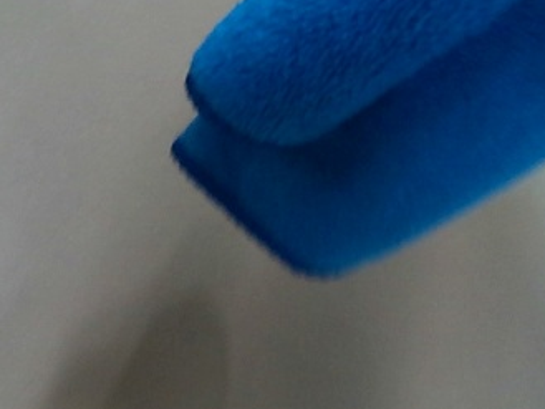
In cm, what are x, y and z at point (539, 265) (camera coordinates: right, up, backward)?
(20.5, -4.8, -53.4)

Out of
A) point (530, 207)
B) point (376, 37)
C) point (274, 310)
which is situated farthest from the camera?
point (530, 207)

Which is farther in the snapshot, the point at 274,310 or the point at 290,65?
the point at 274,310

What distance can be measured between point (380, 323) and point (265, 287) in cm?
8.5

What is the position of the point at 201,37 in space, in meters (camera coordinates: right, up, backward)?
(-0.048, 0.112, -0.426)

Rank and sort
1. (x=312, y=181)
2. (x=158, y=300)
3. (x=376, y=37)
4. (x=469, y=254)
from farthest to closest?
(x=469, y=254) → (x=158, y=300) → (x=312, y=181) → (x=376, y=37)

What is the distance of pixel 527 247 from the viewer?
1.760 ft

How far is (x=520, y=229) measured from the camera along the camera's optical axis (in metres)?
0.542

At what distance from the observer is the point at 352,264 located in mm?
237

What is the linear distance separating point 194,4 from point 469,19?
287 millimetres

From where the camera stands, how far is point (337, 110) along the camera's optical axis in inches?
7.74

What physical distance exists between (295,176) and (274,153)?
0.036 ft

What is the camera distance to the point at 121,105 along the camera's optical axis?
1.207ft

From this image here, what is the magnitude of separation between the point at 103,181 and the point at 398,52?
0.662ft

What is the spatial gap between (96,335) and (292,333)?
4.62 inches

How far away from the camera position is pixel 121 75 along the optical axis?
377mm

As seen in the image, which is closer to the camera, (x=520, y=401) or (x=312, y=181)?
(x=312, y=181)

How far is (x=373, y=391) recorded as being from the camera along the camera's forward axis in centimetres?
38.9

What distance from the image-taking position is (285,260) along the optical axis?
23.7 cm

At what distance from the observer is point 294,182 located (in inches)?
8.56

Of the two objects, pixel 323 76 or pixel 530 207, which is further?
pixel 530 207

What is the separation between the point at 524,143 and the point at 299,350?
0.202m

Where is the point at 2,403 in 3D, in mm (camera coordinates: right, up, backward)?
(-118, -87, -266)
